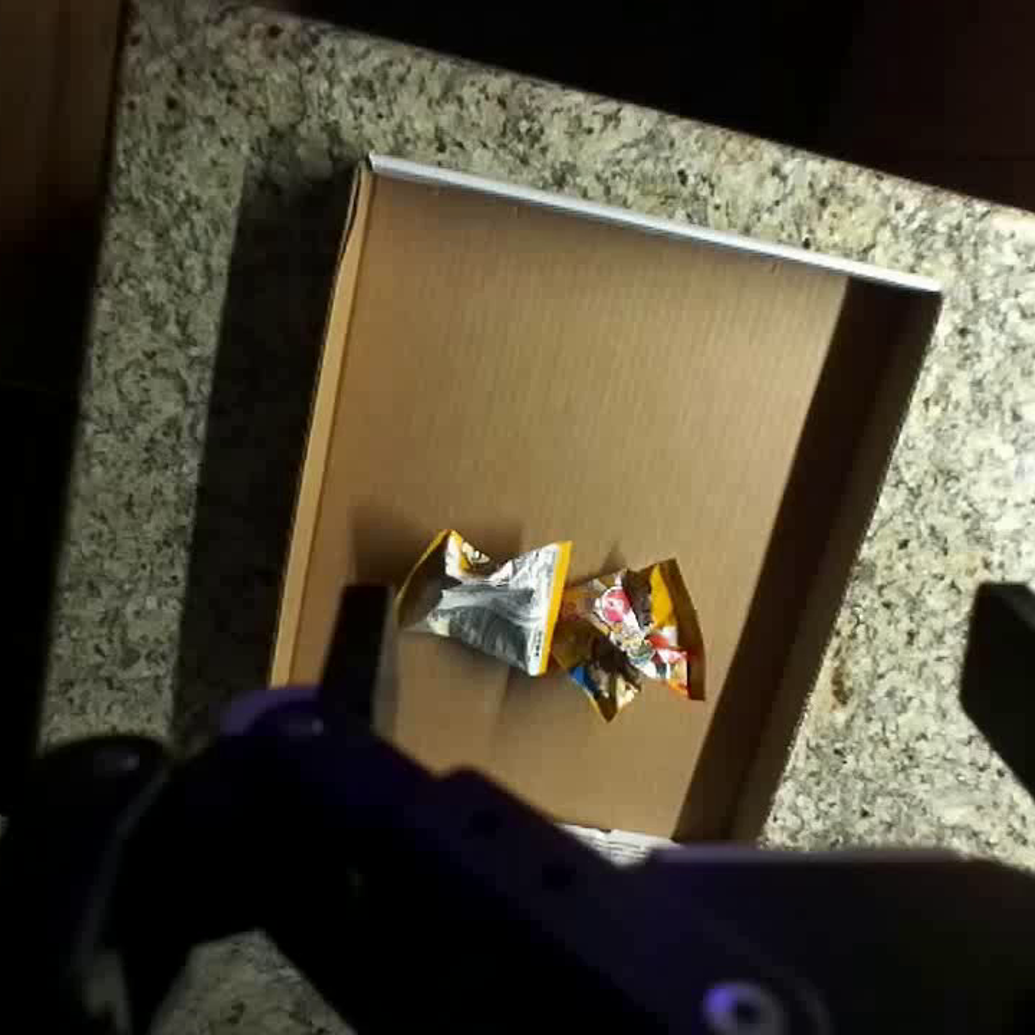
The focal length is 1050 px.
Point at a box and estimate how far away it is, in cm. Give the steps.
Position in the image: (615, 378)
Edges: (306, 450), (847, 573)
Size in pixels = √((847 − 306)² + (573 − 450)²) = 555 px
True size ≈ 34.1 cm
Distance = focal length × true size / size in pixels = 1050 × 34.1 / 555 = 64.5 cm
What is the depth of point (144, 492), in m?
0.65
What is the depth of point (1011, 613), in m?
0.15
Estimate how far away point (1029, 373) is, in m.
0.62
